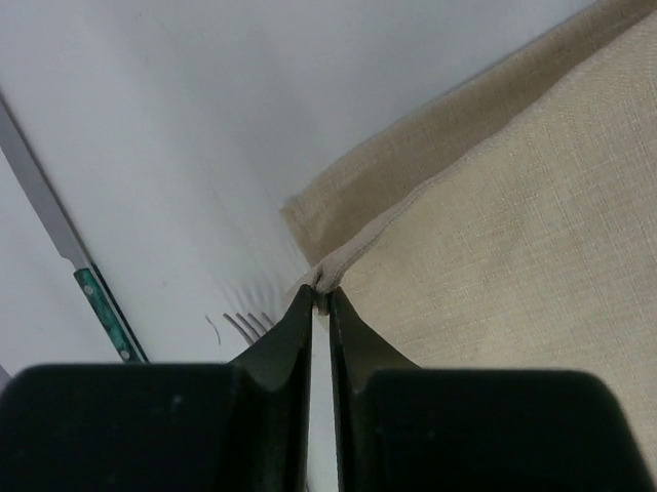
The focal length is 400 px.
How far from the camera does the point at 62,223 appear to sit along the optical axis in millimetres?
221

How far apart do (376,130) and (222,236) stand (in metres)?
0.090

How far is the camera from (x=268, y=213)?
18.0 cm

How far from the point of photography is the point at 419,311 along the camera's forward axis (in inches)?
6.99

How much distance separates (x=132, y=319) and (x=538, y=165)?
0.227 m

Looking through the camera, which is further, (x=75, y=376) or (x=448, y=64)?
(x=448, y=64)

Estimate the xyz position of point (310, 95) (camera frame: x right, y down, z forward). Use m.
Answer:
(-0.007, -0.058, 0.152)

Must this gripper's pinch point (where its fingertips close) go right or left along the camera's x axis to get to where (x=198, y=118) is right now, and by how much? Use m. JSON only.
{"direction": "left", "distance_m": 0.052}

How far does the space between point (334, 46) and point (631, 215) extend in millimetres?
118

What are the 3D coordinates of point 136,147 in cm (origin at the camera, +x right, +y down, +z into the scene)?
(-9.0, -4.7, 18.6)

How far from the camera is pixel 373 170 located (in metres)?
0.157

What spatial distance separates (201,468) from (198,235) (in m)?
0.177

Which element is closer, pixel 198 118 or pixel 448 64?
pixel 448 64

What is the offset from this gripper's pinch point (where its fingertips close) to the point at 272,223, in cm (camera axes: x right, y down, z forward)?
(-2.2, -2.9, 3.2)

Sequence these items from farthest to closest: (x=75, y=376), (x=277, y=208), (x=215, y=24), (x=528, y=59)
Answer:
1. (x=277, y=208)
2. (x=215, y=24)
3. (x=528, y=59)
4. (x=75, y=376)

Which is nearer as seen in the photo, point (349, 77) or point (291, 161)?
point (349, 77)

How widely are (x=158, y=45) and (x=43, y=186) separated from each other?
10.9 cm

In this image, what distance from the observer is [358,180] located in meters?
0.161

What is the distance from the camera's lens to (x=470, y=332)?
17.4 cm

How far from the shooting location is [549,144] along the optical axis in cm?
13.5

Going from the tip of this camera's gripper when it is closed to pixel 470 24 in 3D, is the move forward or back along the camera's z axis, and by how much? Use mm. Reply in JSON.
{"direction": "back", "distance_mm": 22}

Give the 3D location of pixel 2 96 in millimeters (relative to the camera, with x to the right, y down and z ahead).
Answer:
(-162, -75, 197)

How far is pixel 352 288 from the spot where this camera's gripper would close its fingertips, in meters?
0.036

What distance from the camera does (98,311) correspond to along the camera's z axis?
23.5cm

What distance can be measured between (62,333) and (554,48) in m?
0.313

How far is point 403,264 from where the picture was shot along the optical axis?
17.1cm

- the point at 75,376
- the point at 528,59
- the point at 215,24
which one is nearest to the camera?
the point at 75,376
